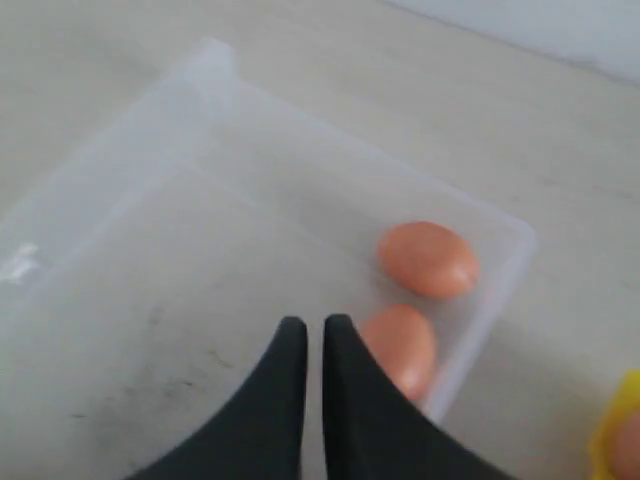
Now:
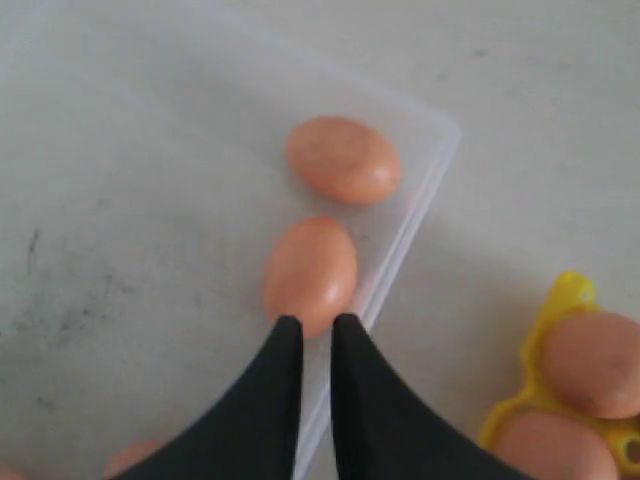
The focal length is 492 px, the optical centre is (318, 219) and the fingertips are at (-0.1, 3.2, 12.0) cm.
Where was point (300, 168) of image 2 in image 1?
[388, 265]
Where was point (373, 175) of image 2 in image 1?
[453, 272]
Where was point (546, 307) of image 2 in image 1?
[615, 401]
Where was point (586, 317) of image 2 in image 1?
out of view
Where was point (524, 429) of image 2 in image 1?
out of view
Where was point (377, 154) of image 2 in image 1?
[458, 254]
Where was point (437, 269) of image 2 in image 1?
[511, 366]
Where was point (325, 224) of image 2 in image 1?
[408, 310]
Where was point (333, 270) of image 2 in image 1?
[413, 348]
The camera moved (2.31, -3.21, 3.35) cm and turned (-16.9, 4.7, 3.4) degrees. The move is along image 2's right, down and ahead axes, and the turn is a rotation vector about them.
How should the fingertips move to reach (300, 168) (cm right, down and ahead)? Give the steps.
In image 1: (388, 265)
Lens distortion: small
With the camera's turn undone = (388, 265) rotated by (16.9, -4.7, -3.4) degrees = (346, 115)
Parallax in y = 115 − 168 = -53 px
Pixels from centre = 115 − 219 = -104 px
Depth = (focal length × move down − pixels from centre × move ahead) / parallax = (492 × (-3.21) − (-104) × 3.35) / (-53) = (-1579.32 − (-348.4)) / (-53) = -1230.92 / (-53) = 23.2 cm
Right of the camera = (x − centre x) × depth / focal length = (300 − 318) × 23.2 / 492 = -0.8 cm
Down from the camera = (y − centre y) × depth / focal length = (168 − 219) × 23.2 / 492 = -2.4 cm
From the fingertips = (right, down, depth) − fingertips = (-0.8, -2.4, 23.2) − (-0.1, 3.2, 12.0) = (-0.7, -5.6, 11.2) cm
Between the fingers? no
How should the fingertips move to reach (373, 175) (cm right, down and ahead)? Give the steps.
In image 1: (453, 272)
Lens distortion: small
With the camera's turn undone = (453, 272) rotated by (16.9, -4.7, -3.4) degrees = (410, 119)
Parallax in y = 119 − 175 = -56 px
Pixels from centre = 119 − 219 = -100 px
Depth = (focal length × move down − pixels from centre × move ahead) / parallax = (492 × (-3.21) − (-100) × 3.35) / (-56) = (-1579.32 − (-335)) / (-56) = -1244.32 / (-56) = 22.2 cm
Right of the camera = (x − centre x) × depth / focal length = (373 − 318) × 22.2 / 492 = 2.5 cm
Down from the camera = (y − centre y) × depth / focal length = (175 − 219) × 22.2 / 492 = -2.0 cm
From the fingertips = (right, down, depth) − fingertips = (2.5, -2.0, 22.2) − (-0.1, 3.2, 12.0) = (2.6, -5.2, 10.2) cm
Between the fingers? no
